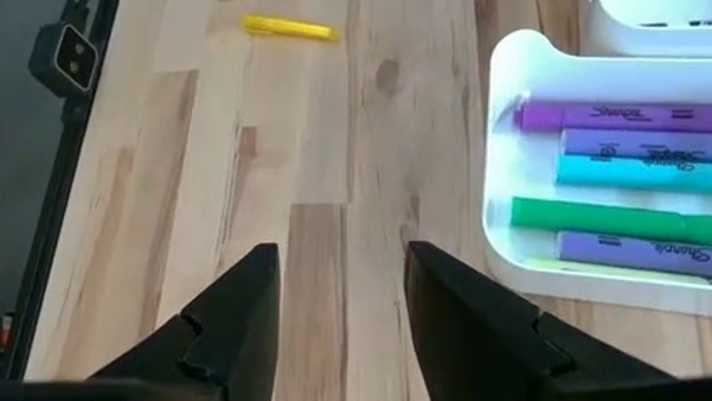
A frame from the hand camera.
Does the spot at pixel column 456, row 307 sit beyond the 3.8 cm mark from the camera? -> yes
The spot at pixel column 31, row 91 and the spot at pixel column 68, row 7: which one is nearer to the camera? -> the spot at pixel column 68, row 7
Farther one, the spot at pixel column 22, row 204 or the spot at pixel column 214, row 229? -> the spot at pixel column 22, row 204
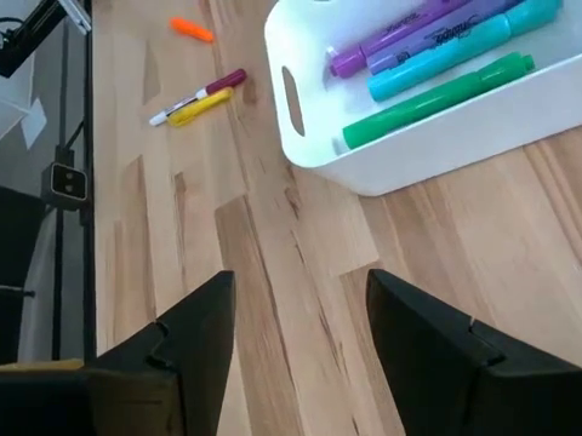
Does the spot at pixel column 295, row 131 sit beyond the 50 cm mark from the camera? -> no
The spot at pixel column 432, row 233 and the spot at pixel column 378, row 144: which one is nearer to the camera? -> the spot at pixel column 378, row 144
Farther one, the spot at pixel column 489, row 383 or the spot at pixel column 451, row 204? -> the spot at pixel column 451, row 204
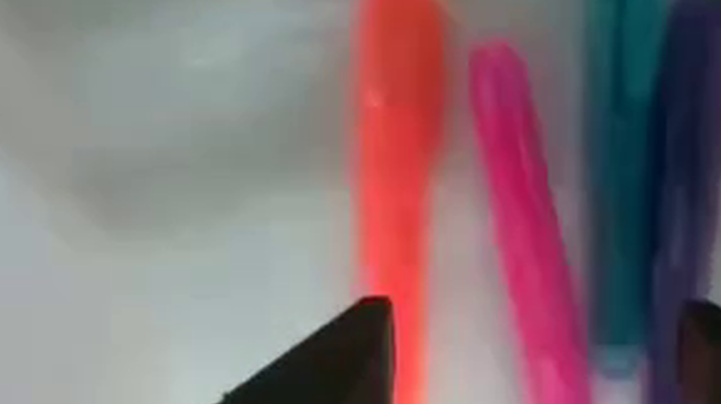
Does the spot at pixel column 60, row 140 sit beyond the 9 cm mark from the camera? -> yes
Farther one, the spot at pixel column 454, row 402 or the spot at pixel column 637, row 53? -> the spot at pixel column 454, row 402
